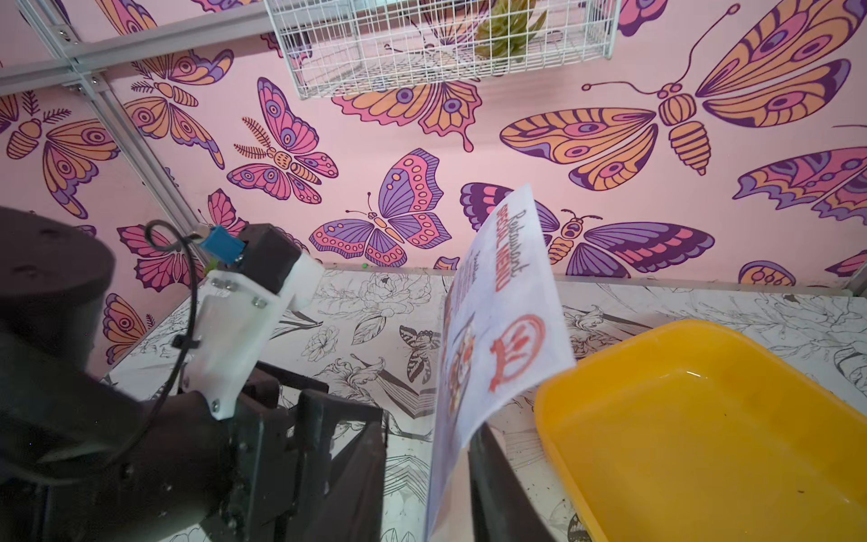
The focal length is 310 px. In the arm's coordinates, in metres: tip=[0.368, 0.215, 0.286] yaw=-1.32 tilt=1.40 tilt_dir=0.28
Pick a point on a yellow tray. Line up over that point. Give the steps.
Yellow tray: pixel (696, 443)
Where the gripper would land: below the image
Error right in the image ≈ 0.237 m
Error up in the image ≈ 0.108 m
Image right, in the arm's axes = (cos(yaw), sin(yaw)) = (cos(-1.32), sin(-1.32)) = (0.248, -0.969)
Image up, in the arm's axes = (-sin(yaw), cos(yaw)) = (0.969, 0.248)
Move = error right * image right + error up * image up = 0.237 * (0.248, -0.969) + 0.108 * (0.969, 0.248) = (0.163, -0.203) m
Goal = tip + move = (0.368, 0.215) + (0.163, -0.203) = (0.531, 0.012) m
Length of the move = sqrt(0.163^2 + (-0.203)^2) = 0.260 m
Lined up before moving (within 0.02 m)? 0.260 >= 0.02, so no
